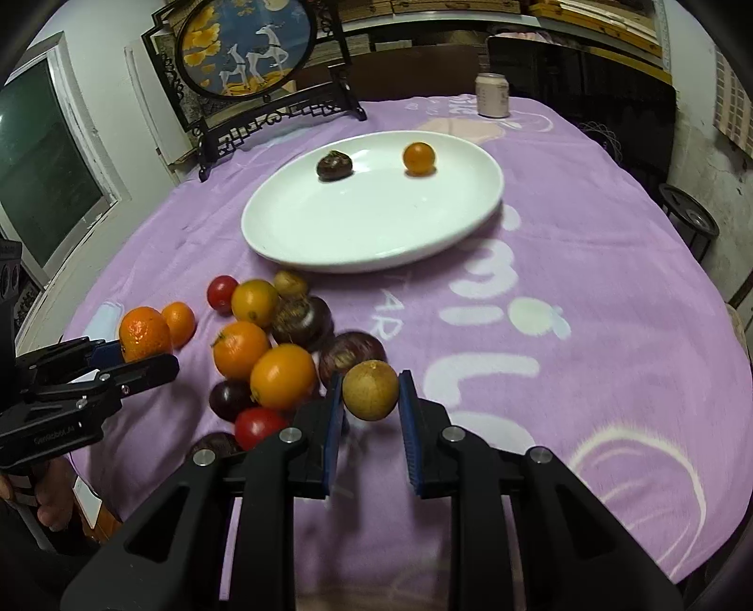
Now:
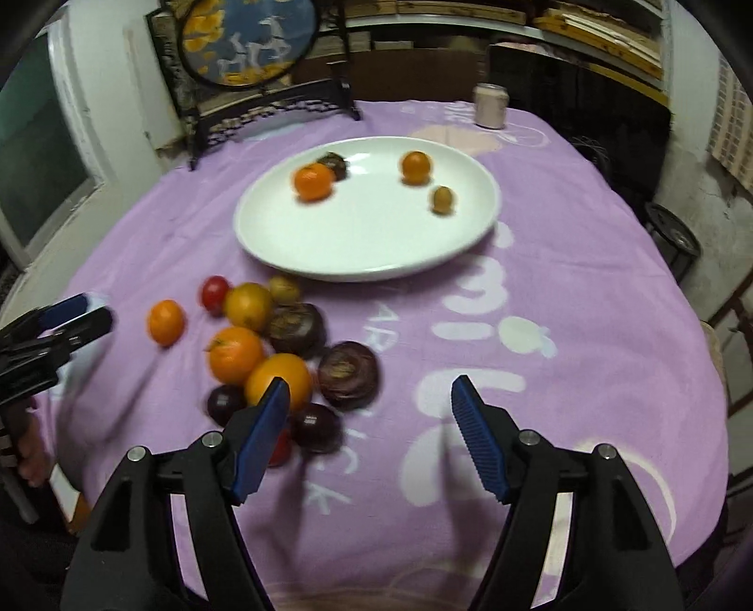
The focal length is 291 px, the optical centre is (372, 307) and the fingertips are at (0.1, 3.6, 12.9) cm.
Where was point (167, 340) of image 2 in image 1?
[178, 340]
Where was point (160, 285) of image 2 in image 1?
[171, 290]
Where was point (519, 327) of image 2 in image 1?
[530, 308]
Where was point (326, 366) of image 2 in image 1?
[328, 356]
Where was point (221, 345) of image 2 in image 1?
[224, 339]
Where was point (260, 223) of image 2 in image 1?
[265, 223]
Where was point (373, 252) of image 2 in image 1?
[378, 242]
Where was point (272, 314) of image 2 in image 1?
[277, 308]
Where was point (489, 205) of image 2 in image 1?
[493, 188]
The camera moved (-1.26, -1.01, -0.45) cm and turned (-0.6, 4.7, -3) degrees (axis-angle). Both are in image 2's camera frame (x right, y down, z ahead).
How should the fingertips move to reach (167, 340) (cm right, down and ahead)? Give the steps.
In image 1: (178, 340)
Lens distortion: too large to triangulate
Estimated depth ≈ 19.1 cm
Right of the camera ≈ -16.6 cm
Down from the camera ≈ 2.7 cm
Offset = (right, down, depth) − fingertips = (-16.6, 2.7, 19.1) − (0.1, 3.6, 12.9) = (-16.7, -0.9, 6.2) cm
Between the fingers? no
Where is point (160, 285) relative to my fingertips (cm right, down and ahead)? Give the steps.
In image 1: (171, 290)
Lens distortion: too large to triangulate
Estimated depth ≈ 24.5 cm
Right of the camera ≈ -22.4 cm
Down from the camera ≈ -2.2 cm
Offset = (right, down, depth) − fingertips = (-22.4, -2.2, 24.5) − (0.1, 3.6, 12.9) = (-22.5, -5.8, 11.6) cm
Between the fingers? no
